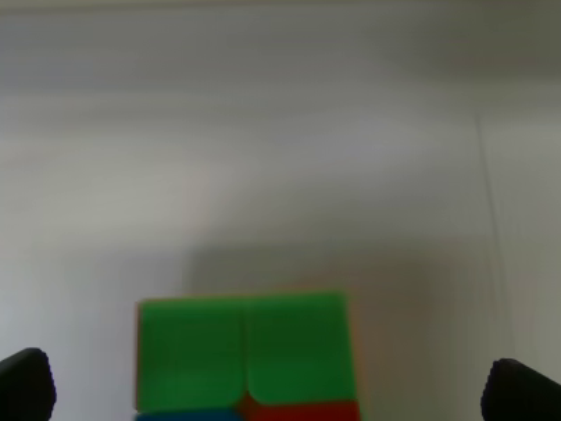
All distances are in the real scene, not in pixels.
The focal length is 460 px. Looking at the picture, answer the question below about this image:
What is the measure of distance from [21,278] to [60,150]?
0.055 metres

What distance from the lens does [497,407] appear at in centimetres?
9.1

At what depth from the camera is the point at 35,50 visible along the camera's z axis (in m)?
0.204

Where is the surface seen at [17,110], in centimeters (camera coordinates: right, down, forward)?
(-11.4, -4.3, 19.5)

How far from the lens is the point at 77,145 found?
19.0 centimetres

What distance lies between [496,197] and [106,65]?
0.582 ft

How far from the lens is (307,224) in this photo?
18.3cm

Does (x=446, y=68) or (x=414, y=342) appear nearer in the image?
(x=414, y=342)

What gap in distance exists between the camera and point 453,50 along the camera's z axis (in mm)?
210

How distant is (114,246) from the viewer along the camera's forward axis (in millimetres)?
177

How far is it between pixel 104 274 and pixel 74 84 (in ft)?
0.288

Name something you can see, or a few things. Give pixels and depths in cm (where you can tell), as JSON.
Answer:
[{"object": "cube", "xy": [238, 378]}, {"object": "white shelf floor", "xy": [521, 206], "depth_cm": 18.8}]

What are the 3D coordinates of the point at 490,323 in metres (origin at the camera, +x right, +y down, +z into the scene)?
(0.080, 0.043, 0.173)

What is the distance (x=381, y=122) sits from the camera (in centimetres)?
19.8

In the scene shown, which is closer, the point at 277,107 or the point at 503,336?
the point at 503,336

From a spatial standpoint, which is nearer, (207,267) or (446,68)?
(207,267)

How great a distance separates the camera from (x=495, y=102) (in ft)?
0.664

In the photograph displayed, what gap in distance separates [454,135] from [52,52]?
0.182 metres
